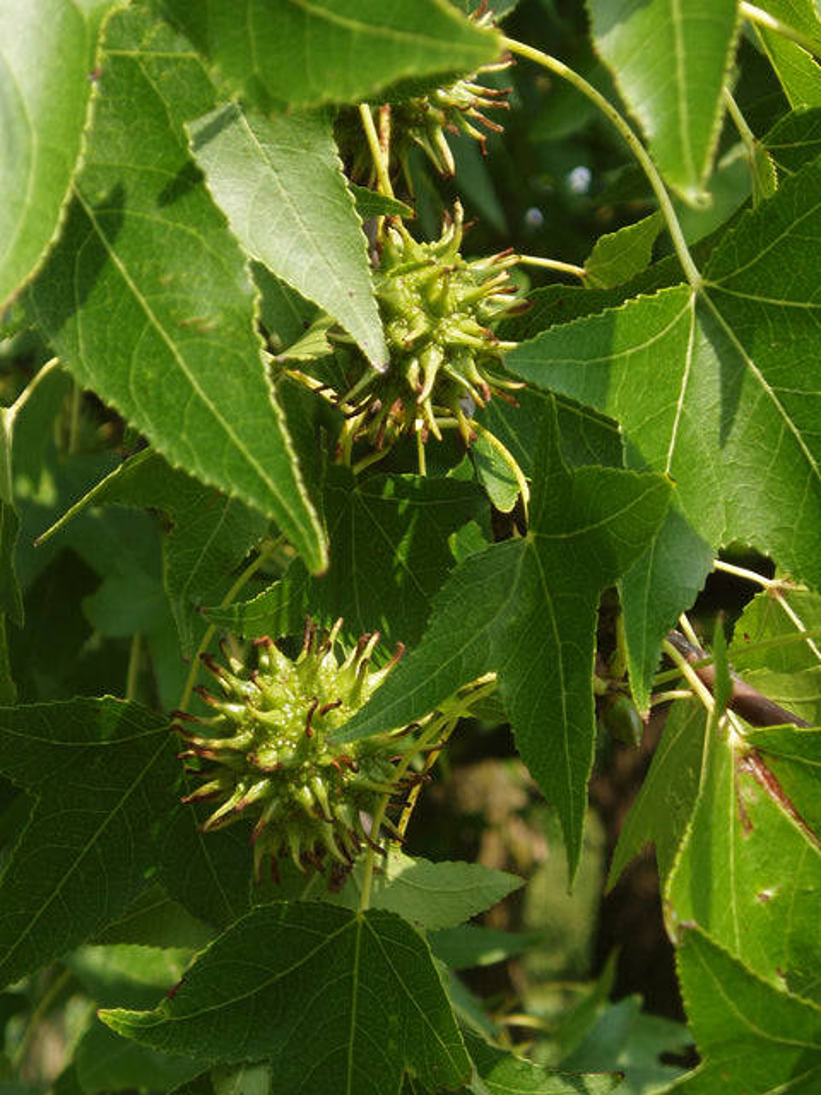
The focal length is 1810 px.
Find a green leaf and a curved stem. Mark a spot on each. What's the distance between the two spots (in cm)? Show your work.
Green leaf: pixel (159, 286), depth ≈ 22.0 cm
Curved stem: pixel (626, 139), depth ≈ 28.1 cm
Gap in the image plane ≈ 7.2 cm
Depth gap = 28.1 − 22.0 = 6.1 cm
Straight-line distance = √(gap in the image plane² + depth gap²) = √(7.2² + 6.1²) = 9.4 cm
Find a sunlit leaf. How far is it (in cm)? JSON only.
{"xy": [536, 623], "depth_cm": 25.4}
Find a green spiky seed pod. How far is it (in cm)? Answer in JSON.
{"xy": [295, 751], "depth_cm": 26.1}
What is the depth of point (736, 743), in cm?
25.9
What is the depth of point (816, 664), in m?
0.30
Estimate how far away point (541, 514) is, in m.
0.26
